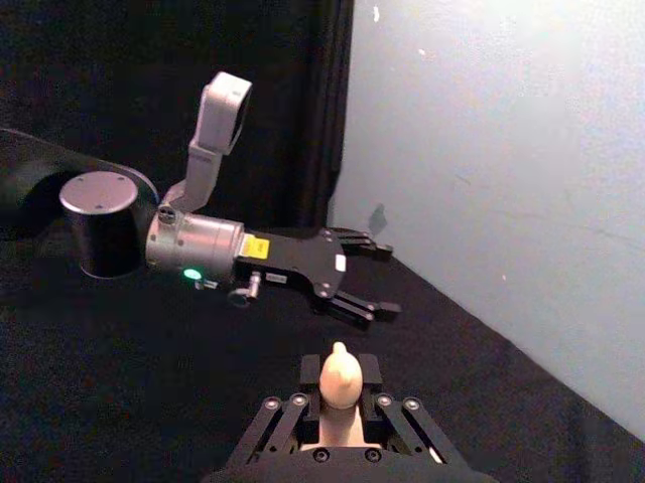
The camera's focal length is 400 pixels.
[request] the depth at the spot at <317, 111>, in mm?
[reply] 932mm or so.
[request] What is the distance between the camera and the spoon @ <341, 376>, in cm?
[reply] Roughly 14cm from the viewpoint.
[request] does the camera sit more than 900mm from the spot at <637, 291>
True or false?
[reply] false
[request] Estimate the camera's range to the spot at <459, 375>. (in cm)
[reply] 45cm from the camera.
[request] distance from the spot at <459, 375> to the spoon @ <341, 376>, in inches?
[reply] Looks like 14in.
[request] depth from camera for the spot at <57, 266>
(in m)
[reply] Looks like 0.58m.
